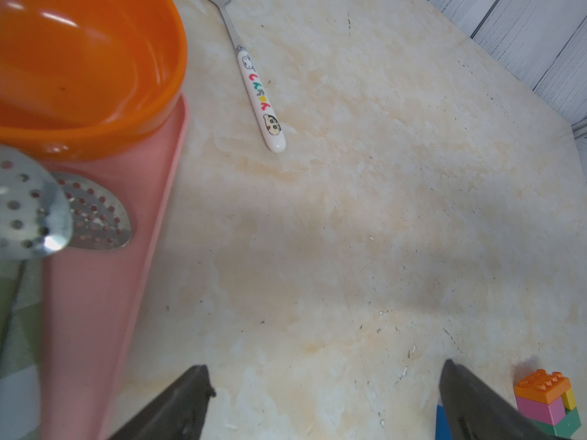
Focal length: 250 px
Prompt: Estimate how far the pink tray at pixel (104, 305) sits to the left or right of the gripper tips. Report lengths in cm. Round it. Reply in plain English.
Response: Measured left/right from the fingertips, the pink tray at pixel (104, 305) sits 11 cm left.

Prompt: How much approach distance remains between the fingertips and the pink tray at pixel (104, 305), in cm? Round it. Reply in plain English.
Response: The remaining forward travel before the fingers are even with the pink tray at pixel (104, 305) is 4 cm.

